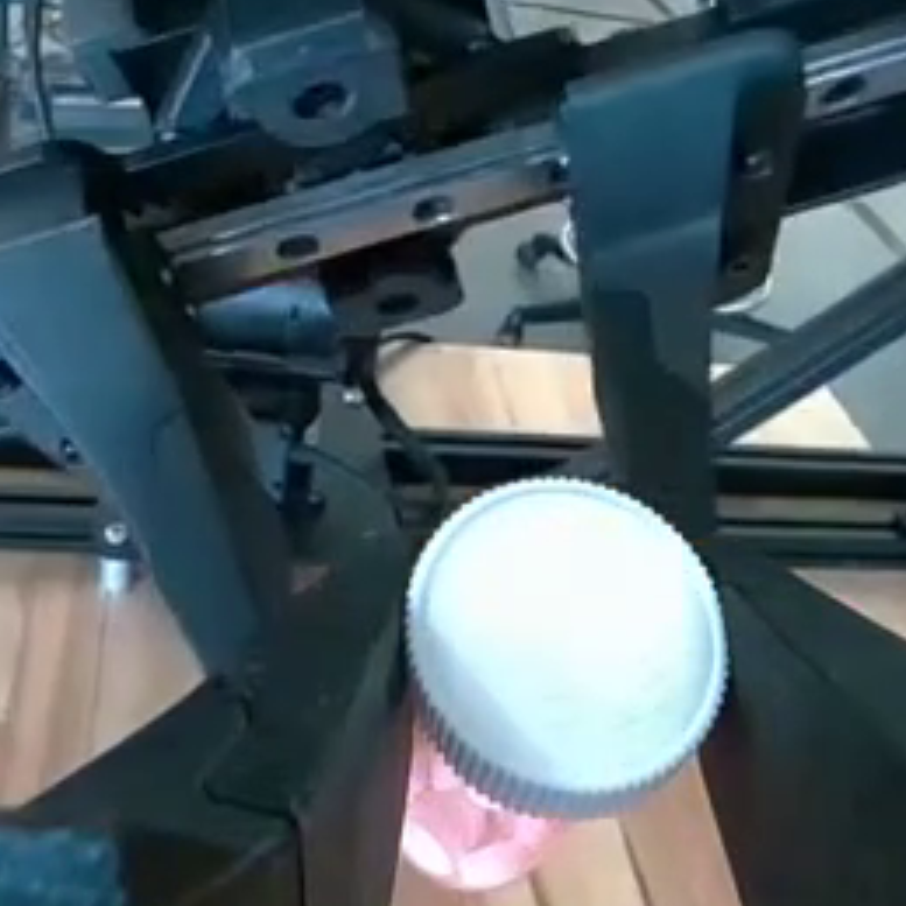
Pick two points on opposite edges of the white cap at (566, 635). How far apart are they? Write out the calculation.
True size ≈ 2.7 cm
Endpoints: (566, 480), (566, 816)
Apparent size = 816 - 480 = 336 px
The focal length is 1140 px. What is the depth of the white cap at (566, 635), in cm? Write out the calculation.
Distance from the camera = focal length * true size / apparent size = 1140 * 2.7 / 336 = 9.2 cm
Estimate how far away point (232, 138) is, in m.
0.16
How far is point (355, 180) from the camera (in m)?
0.17
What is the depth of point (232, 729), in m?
0.07
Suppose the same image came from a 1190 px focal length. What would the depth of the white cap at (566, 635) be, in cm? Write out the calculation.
Distance from the camera = focal length * true size / apparent size = 1190 * 2.7 / 336 = 9.6 cm
